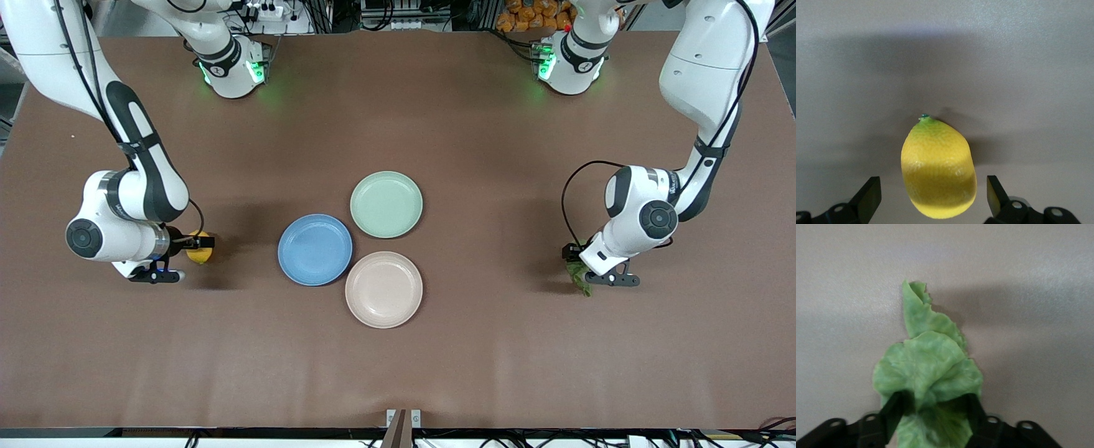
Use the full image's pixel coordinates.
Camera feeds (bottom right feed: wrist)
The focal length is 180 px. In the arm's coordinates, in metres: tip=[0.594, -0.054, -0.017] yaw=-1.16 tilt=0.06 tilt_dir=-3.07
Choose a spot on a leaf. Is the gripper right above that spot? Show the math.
Leaf: at (926, 360)
Going straight down, the gripper lands at: (935, 406)
Offset right in the picture ~ -0.001 m
Offset up in the picture ~ 0.053 m
Picture right, in the arm's axes = (cos(yaw), sin(yaw)) = (cos(-1.16), sin(-1.16)) = (0.399, -0.917)
Picture up, in the arm's axes = (-sin(yaw), cos(yaw)) = (0.917, 0.399)
Move = offset right * picture right + offset up * picture up = -0.001 * (0.399, -0.917) + 0.053 * (0.917, 0.399) = (0.048, 0.022) m
Target = tip + move = (0.594, -0.054) + (0.048, 0.022) = (0.642, -0.032) m
Distance to move = sqrt(0.048**2 + 0.022**2) = 0.053 m
Lined up (within 0.02 m)? 0.053 >= 0.02, so no
